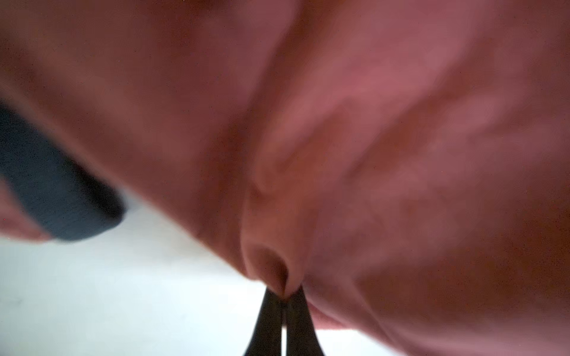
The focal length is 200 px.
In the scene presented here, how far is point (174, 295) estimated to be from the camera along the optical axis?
4.53 inches

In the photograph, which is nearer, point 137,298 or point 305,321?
point 305,321

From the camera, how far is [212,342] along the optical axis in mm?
128

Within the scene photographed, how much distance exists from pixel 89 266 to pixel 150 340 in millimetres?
61

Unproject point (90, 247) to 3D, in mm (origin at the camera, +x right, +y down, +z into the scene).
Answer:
(-103, 35, 106)

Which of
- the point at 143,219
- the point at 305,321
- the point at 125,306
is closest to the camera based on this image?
the point at 305,321

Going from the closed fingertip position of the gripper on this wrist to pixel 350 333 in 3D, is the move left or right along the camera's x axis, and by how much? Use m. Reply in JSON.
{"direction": "right", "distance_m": 0.040}

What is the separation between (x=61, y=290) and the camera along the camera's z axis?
11.9 cm

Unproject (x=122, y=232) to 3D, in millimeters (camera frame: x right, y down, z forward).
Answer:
(-83, 26, 102)

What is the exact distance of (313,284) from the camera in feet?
0.34

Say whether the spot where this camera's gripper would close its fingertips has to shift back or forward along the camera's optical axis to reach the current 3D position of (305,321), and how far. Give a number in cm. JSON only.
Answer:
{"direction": "back", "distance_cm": 2.7}

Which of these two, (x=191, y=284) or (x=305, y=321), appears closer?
(x=305, y=321)

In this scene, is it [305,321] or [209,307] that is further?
[209,307]

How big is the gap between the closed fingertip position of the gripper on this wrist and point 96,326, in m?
0.13

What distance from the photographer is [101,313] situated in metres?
0.12

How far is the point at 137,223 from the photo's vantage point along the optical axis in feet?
0.33

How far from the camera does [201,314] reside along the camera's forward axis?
0.392 feet

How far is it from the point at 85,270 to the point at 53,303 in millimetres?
43

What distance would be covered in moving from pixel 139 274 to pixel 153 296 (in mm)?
16

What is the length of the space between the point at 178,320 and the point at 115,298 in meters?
0.04

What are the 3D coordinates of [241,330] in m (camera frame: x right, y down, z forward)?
(-0.026, 0.089, 0.123)

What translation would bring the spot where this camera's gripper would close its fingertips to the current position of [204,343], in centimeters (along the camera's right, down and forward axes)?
(-5.1, 5.0, 3.5)

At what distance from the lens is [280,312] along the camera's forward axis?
0.07m

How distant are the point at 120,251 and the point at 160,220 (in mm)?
31

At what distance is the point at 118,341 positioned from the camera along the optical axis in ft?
0.44

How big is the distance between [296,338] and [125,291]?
112 millimetres

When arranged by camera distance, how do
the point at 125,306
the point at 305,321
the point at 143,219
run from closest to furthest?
the point at 305,321, the point at 143,219, the point at 125,306
